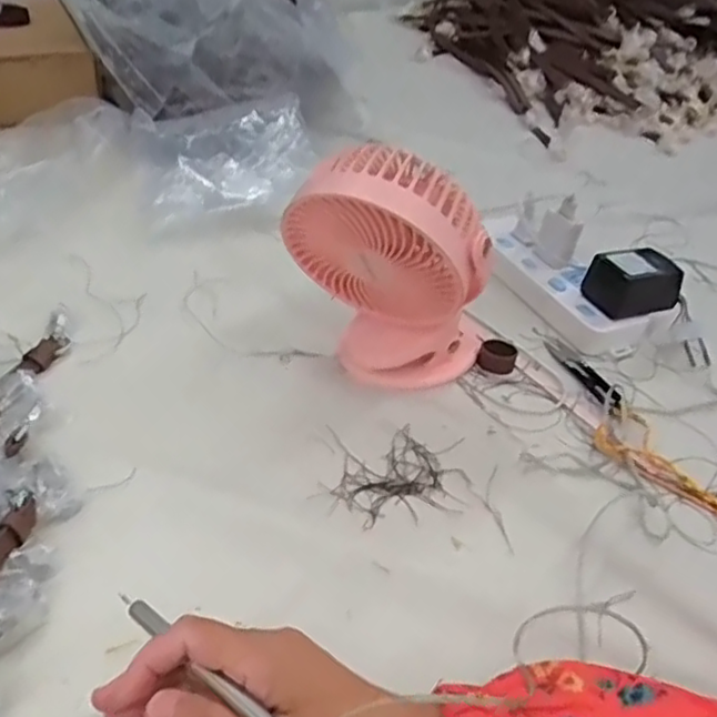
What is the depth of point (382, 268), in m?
0.493
